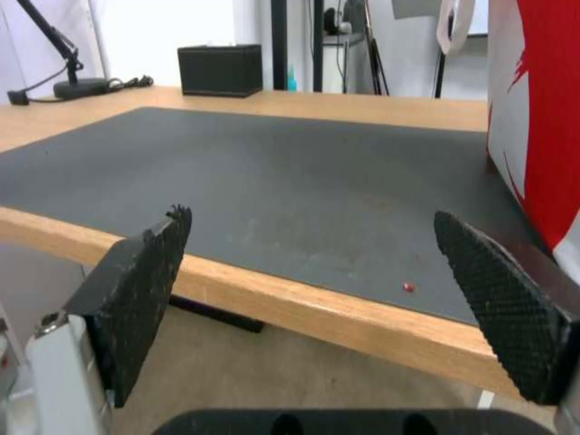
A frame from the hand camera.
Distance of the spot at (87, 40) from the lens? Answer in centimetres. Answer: about 101.9 centimetres
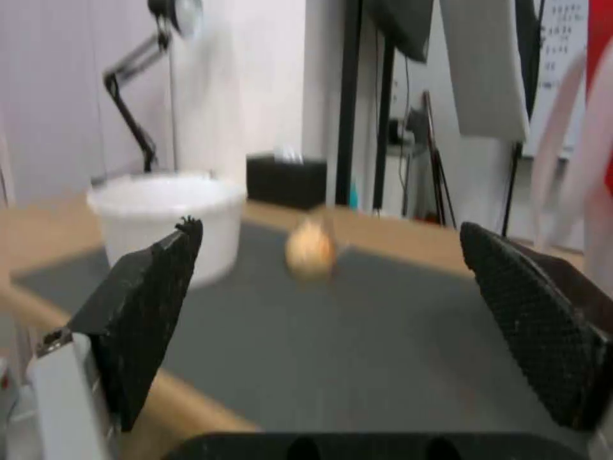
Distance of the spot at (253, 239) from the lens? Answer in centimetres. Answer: about 64.7 centimetres
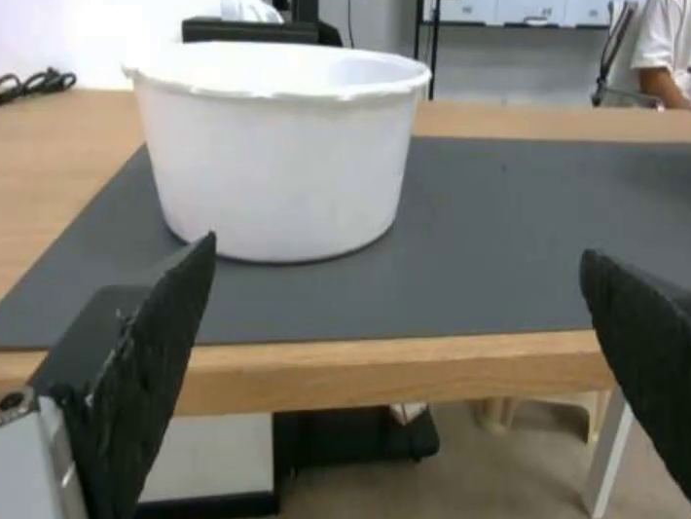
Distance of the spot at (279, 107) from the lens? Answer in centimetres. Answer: about 28.6 centimetres
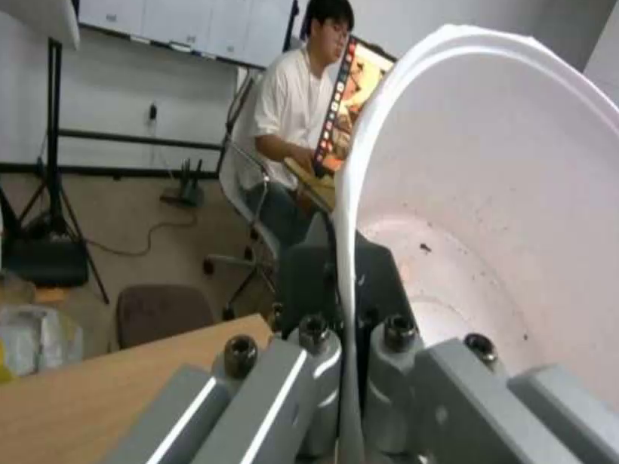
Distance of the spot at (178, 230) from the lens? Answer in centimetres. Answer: about 261.7 centimetres
